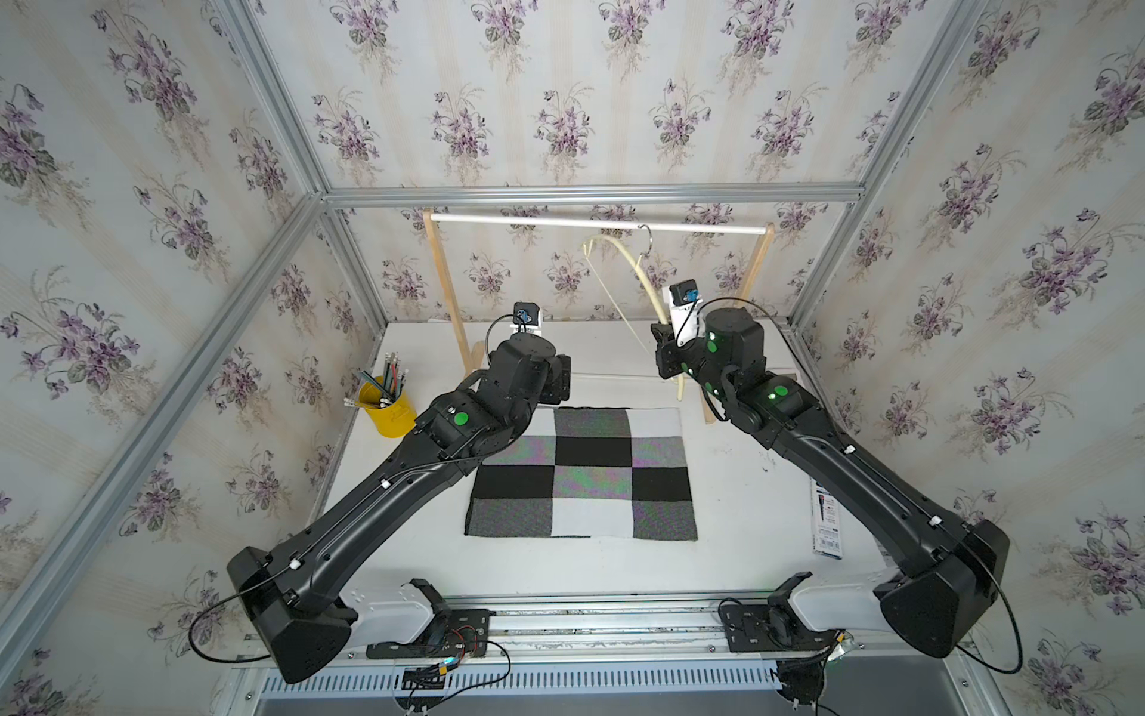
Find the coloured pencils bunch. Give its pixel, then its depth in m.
(389, 391), 0.962 m
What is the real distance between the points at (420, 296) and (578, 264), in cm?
45.2
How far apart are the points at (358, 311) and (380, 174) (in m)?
0.382
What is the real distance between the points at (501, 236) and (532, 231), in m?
0.080
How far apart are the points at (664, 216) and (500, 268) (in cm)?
43.8
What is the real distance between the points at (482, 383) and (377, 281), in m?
0.825
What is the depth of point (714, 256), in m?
1.127
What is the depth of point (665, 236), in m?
1.090
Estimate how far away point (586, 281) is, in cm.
117.7
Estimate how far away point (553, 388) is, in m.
0.621
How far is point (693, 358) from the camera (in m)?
0.623
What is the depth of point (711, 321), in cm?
55.0
